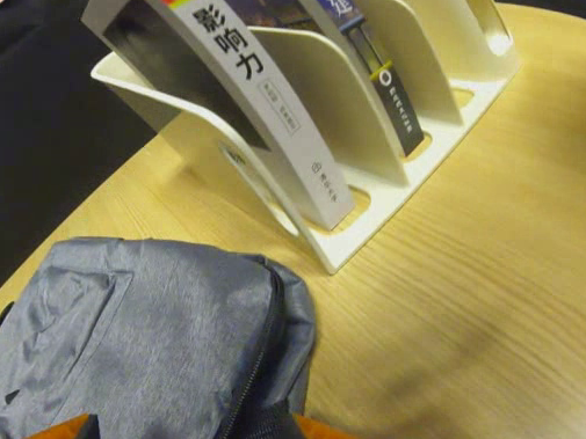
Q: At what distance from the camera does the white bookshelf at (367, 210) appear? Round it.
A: 28 cm
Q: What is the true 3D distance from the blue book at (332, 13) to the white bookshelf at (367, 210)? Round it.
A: 17 cm
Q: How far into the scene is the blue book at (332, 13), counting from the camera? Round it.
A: 22 cm
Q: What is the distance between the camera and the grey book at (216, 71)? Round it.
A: 20 cm
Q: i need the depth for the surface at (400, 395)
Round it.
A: 17 cm
